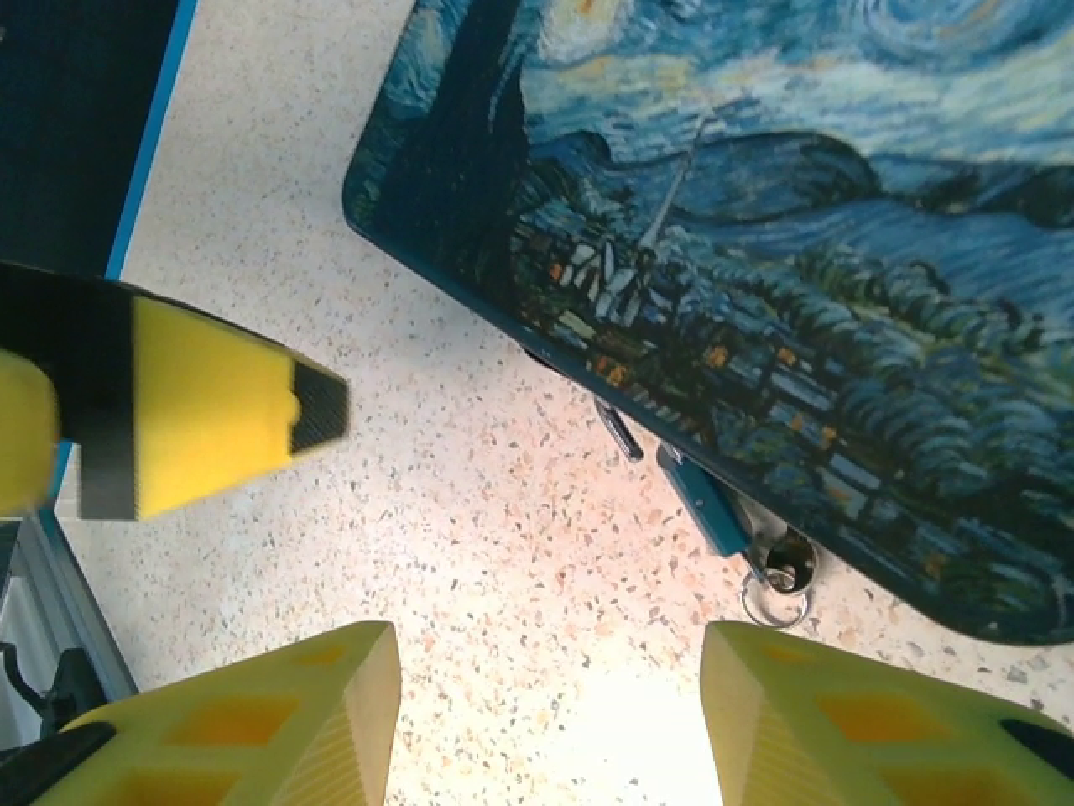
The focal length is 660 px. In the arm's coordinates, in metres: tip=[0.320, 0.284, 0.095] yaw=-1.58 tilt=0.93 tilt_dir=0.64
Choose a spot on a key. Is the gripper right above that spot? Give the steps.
Key: at (781, 568)
Where the gripper would land: (772, 616)
Error right in the picture ≈ 0.004 m
Error up in the picture ≈ 0.011 m
Picture right, in the arm's axes = (cos(yaw), sin(yaw)) = (cos(-1.58), sin(-1.58)) = (-0.009, -1.000)
Picture up, in the arm's axes = (-sin(yaw), cos(yaw)) = (1.000, -0.009)
Move = error right · picture right + error up · picture up = 0.004 · (-0.009, -1.000) + 0.011 · (1.000, -0.009) = (0.011, -0.004) m
Target = tip + move = (0.320, 0.284) + (0.011, -0.004) = (0.331, 0.280) m
Distance to move = √(0.011² + (-0.004)²) = 0.012 m
Lined up (within 0.02 m)? 0.012 < 0.02, so yes
